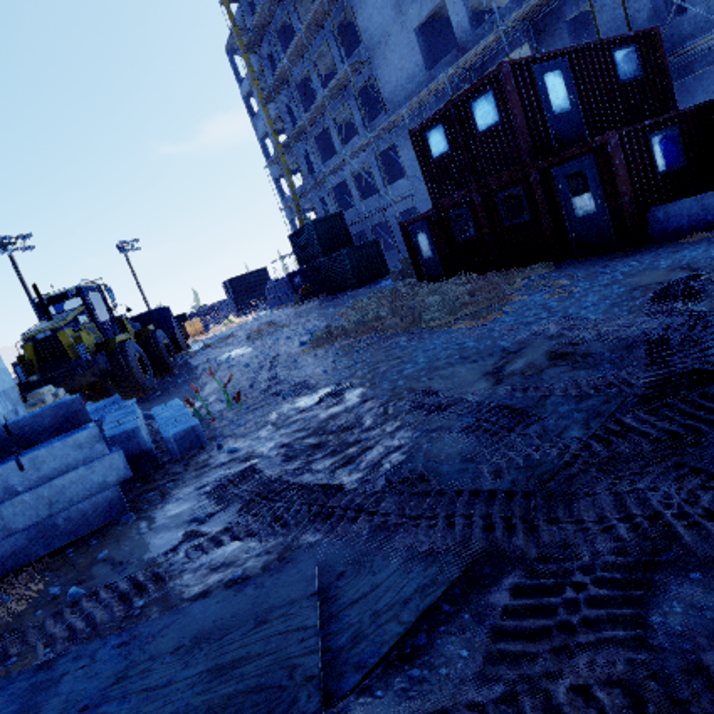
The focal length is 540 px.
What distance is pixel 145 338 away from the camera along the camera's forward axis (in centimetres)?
2104

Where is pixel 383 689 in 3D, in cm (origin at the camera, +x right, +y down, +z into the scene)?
(14, 167, 270)

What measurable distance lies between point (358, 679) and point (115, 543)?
3.95m

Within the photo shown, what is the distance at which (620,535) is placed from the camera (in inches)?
121

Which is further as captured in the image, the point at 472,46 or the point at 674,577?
the point at 472,46

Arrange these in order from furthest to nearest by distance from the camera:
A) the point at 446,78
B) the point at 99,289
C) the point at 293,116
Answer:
the point at 293,116
the point at 446,78
the point at 99,289

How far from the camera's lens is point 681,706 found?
2.03 m

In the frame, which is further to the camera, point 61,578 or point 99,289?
point 99,289

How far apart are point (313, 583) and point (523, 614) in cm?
147

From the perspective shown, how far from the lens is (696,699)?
2034 mm

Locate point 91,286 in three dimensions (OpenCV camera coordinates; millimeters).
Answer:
(-9096, -2425, 18823)

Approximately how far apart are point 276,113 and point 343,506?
4814 cm

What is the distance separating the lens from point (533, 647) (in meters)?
2.55

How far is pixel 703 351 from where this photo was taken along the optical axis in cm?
526

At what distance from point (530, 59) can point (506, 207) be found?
3.69 metres

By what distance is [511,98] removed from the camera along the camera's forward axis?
1335 cm

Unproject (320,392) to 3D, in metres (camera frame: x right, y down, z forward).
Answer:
(-0.63, 0.62, 9.40)

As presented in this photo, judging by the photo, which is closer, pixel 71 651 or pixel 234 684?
pixel 234 684

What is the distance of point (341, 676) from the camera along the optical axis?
284cm

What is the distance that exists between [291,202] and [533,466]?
4539 centimetres

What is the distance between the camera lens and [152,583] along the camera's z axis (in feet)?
15.2

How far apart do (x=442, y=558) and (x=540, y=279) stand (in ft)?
33.9

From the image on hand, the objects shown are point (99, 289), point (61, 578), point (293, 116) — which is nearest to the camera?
point (61, 578)
